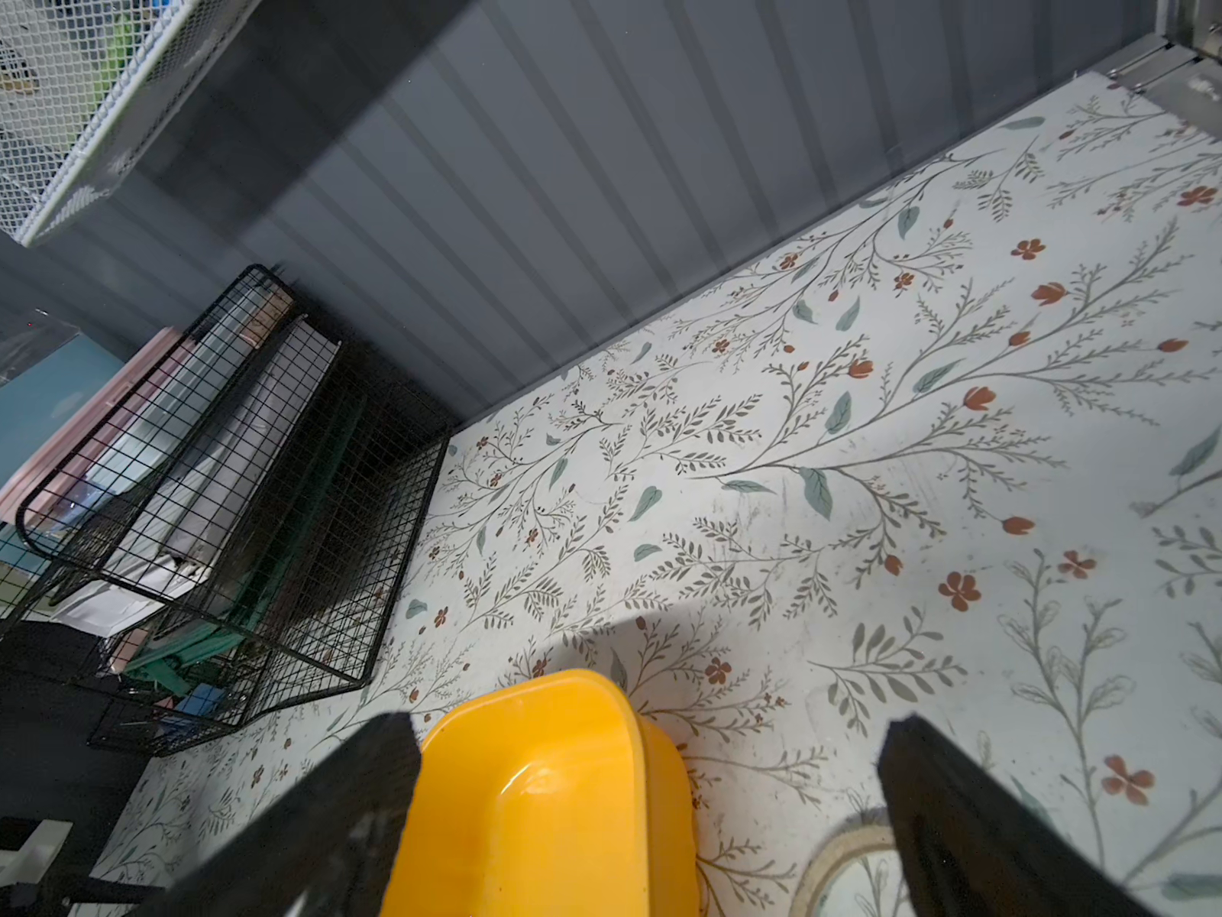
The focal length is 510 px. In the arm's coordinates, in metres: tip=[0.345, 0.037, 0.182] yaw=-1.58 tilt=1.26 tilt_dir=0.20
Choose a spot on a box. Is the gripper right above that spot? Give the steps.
Box: at (546, 801)
Going straight down, the gripper lands at: (890, 854)
Error right in the picture ≈ -0.179 m
Error up in the picture ≈ 0.029 m
Picture right, in the arm's axes = (cos(yaw), sin(yaw)) = (cos(-1.58), sin(-1.58)) = (-0.009, -1.000)
Picture up, in the arm's axes = (-sin(yaw), cos(yaw)) = (1.000, -0.009)
Move = error right × picture right + error up × picture up = -0.179 × (-0.009, -1.000) + 0.029 × (1.000, -0.009) = (0.031, 0.179) m
Target = tip + move = (0.345, 0.037) + (0.031, 0.179) = (0.376, 0.216) m
Length of the move = √(0.031² + 0.179²) = 0.182 m
Lined up (within 0.02 m)? 0.182 ≥ 0.02, so no
